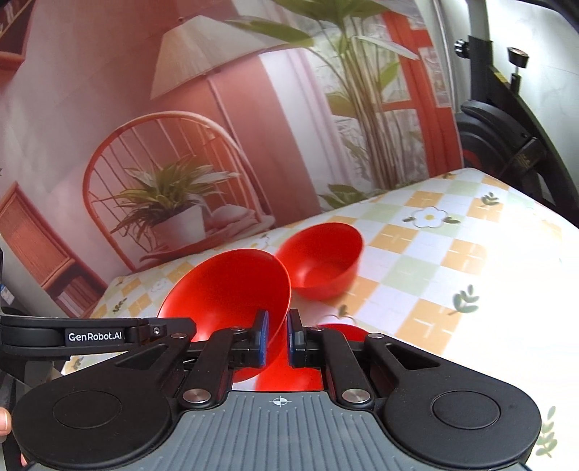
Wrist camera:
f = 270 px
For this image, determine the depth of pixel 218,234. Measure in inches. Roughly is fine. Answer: 26 inches.
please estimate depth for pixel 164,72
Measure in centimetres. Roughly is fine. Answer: 41 centimetres.
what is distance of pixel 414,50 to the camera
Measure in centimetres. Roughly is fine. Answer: 42 centimetres.
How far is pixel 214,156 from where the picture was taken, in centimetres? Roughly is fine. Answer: 55 centimetres.
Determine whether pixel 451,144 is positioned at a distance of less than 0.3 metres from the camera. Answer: No.
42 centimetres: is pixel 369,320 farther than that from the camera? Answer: No.
